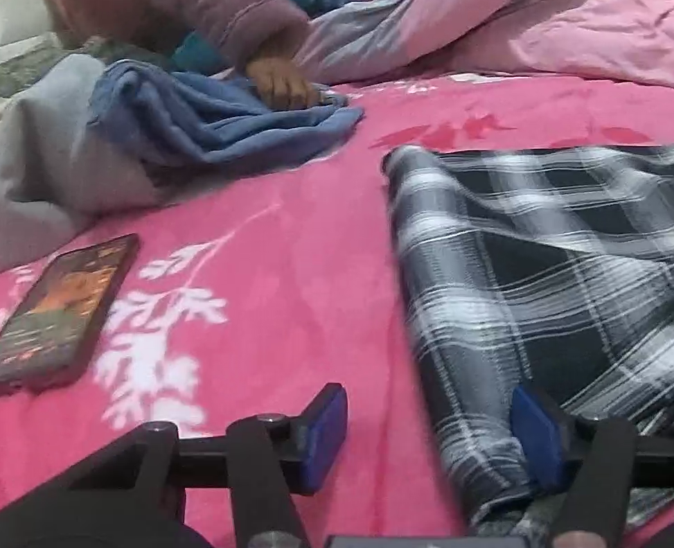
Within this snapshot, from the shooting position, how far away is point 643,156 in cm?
30.9

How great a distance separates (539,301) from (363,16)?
2.066 feet

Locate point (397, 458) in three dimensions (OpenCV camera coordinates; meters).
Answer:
(0.018, 0.057, 0.153)

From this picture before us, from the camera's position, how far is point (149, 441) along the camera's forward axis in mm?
93

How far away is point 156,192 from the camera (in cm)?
40.7

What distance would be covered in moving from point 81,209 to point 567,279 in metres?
0.383

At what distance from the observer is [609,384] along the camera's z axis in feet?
0.452

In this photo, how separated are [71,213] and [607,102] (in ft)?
1.782

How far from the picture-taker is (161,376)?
20.5cm

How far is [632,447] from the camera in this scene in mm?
82

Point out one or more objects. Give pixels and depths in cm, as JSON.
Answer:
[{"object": "black-and-white plaid garment", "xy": [597, 271], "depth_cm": 17.9}, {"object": "pink bedspread", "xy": [258, 285], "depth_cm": 26.2}, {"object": "phone", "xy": [57, 316], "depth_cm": 26.1}]

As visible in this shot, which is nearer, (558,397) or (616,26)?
(558,397)

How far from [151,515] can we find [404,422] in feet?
0.368

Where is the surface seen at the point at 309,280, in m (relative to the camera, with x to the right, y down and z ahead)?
(-0.013, 0.003, 0.257)

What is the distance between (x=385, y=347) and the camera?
7.94 inches

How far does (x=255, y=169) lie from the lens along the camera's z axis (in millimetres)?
433

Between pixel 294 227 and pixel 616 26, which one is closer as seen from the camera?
pixel 294 227

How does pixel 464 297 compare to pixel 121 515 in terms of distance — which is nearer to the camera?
pixel 121 515
